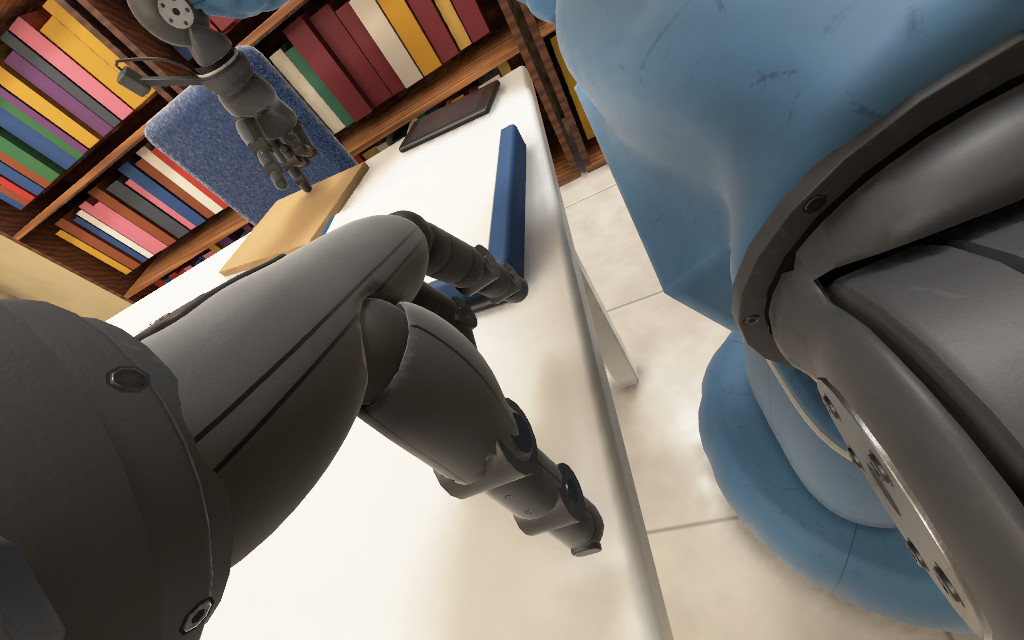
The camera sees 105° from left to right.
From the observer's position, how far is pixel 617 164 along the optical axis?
10.68 inches

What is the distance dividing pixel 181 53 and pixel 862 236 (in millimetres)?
2067

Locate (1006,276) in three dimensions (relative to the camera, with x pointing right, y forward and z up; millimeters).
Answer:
(87, 69, 8)

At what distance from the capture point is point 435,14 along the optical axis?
137.4 centimetres

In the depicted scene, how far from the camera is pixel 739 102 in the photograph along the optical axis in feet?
0.36

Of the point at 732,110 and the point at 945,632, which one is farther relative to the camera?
the point at 945,632

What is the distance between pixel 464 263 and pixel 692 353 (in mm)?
1007

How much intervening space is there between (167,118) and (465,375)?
1.51 m

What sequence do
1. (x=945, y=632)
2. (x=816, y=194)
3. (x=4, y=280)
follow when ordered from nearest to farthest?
(x=816, y=194) < (x=945, y=632) < (x=4, y=280)

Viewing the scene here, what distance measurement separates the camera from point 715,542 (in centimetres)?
77.9

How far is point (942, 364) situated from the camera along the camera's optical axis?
0.221 ft

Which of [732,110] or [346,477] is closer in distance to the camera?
[732,110]

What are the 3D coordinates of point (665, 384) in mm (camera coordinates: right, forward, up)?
(396, 1013, -167)

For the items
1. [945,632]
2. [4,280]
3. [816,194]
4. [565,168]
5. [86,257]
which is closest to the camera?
[816,194]

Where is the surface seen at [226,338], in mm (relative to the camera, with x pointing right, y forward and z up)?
(-44, 60, -3)

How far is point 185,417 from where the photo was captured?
2.03 inches

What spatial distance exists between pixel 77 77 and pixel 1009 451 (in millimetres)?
2401

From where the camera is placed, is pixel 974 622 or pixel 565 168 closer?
pixel 974 622

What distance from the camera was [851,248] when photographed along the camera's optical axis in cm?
9.4

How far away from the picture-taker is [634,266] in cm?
129.3

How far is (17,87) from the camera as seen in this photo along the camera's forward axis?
4.811 ft

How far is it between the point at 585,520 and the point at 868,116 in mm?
133

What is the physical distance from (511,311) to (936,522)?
0.22 metres
